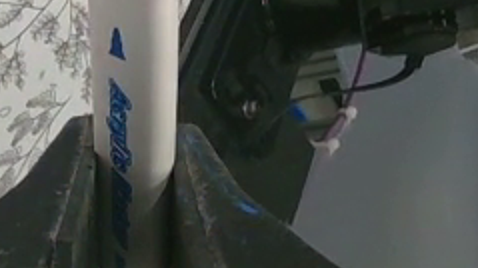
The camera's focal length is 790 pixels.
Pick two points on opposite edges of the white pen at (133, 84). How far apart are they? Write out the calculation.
True size ~ 1.2 cm
Opposite edges: (93, 84), (177, 84)
Apparent size = 177 - 93 = 84 px
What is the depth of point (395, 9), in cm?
42.8
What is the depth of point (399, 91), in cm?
66.2
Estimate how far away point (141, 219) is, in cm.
12.1
